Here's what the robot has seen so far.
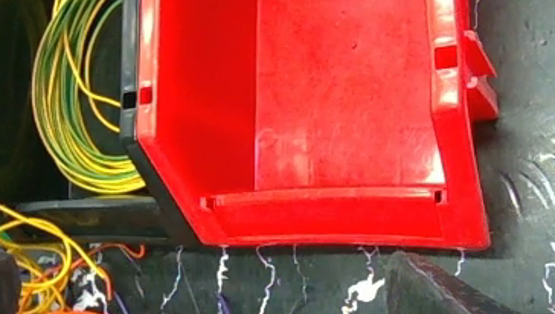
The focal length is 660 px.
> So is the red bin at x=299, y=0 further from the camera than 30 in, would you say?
no
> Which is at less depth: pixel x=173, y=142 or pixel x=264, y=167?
pixel x=173, y=142
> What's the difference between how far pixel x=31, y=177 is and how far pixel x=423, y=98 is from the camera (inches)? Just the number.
2.5
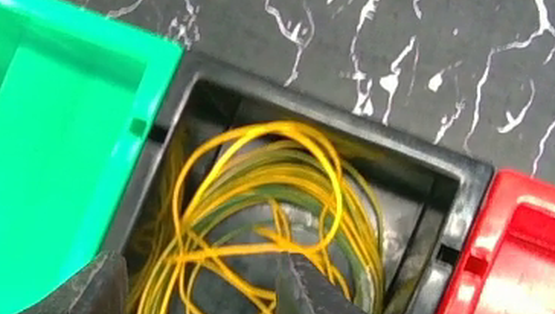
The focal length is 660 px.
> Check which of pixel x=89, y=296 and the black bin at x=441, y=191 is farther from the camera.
black bin at x=441, y=191
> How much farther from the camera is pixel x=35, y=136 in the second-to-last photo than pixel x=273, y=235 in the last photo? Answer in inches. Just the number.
1.8
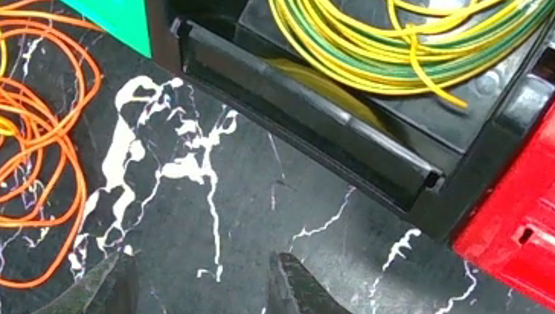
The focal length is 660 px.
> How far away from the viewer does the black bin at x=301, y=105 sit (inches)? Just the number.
8.2
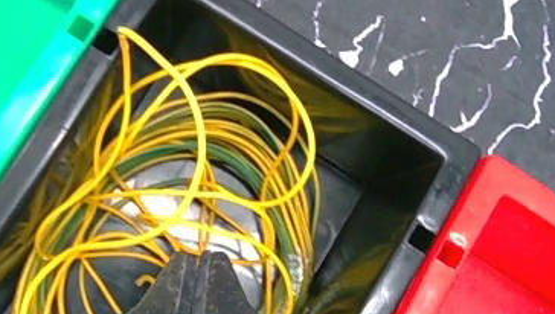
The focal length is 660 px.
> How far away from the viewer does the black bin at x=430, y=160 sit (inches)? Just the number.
8.4
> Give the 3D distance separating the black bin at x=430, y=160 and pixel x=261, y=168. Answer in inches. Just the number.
2.9
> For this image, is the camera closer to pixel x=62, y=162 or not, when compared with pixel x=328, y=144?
yes
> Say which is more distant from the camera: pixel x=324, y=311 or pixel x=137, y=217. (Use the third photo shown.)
pixel x=137, y=217
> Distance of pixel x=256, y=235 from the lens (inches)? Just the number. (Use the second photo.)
12.2
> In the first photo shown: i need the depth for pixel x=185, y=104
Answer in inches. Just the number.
10.5
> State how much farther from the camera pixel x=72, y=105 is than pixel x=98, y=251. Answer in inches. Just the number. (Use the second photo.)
3.5
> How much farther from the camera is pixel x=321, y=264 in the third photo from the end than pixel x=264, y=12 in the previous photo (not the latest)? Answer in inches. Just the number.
1.9
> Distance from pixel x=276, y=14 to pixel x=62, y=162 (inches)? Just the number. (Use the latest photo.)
5.1
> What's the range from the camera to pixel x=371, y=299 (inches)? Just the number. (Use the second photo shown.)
11.4
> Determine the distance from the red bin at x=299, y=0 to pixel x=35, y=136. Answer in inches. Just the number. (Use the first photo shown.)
6.2
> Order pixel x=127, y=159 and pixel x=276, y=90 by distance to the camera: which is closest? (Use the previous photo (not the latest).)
pixel x=276, y=90
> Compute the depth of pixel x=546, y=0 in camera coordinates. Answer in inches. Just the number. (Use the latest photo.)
12.3
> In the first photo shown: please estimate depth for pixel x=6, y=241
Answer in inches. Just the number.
13.4
